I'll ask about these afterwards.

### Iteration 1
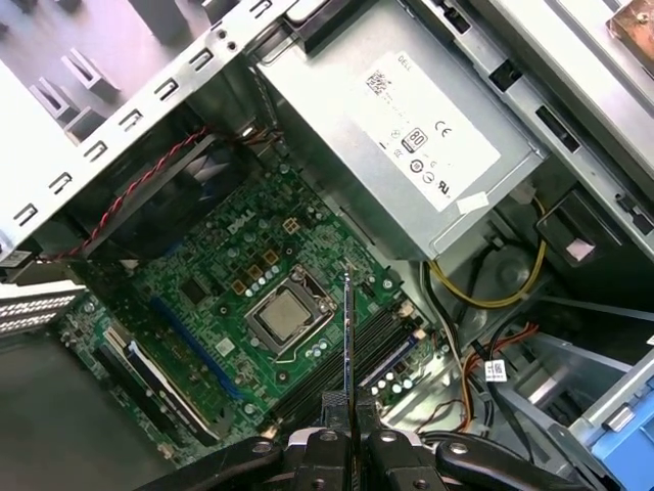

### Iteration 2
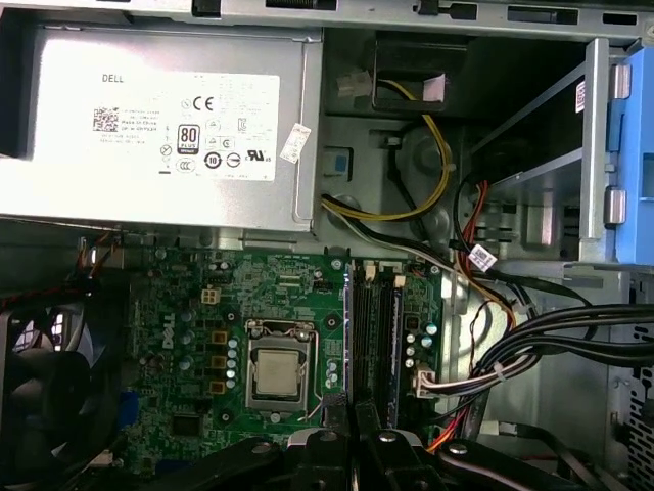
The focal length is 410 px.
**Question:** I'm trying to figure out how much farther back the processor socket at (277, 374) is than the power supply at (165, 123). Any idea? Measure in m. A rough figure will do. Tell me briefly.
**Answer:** Roughly 0.13 meters farther from the camera.

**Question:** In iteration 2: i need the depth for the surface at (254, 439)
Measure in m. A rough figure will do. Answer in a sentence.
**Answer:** I'd say 0.10 meters.

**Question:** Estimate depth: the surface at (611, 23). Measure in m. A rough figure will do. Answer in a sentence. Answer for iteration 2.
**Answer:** It's about 0.15 meters away.

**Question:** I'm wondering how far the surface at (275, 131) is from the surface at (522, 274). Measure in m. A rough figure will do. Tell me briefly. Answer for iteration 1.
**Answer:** Straight line: 0.24 meters.

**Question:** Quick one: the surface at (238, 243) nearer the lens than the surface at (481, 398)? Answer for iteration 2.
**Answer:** no

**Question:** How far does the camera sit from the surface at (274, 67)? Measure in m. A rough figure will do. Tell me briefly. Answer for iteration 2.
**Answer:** 0.16 meters or so.

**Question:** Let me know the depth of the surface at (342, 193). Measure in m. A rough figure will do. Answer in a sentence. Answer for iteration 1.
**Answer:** That's 0.31 meters.

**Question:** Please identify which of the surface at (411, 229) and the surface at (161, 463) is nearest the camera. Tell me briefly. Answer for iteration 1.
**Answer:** the surface at (411, 229)

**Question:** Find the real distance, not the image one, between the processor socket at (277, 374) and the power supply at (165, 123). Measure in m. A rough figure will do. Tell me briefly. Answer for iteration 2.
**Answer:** About 0.20 meters.

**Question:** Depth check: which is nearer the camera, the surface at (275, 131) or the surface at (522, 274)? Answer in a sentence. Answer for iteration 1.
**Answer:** The closer one is the surface at (275, 131).

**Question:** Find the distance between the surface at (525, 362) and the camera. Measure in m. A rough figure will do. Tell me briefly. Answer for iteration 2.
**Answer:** 0.23 meters or so.

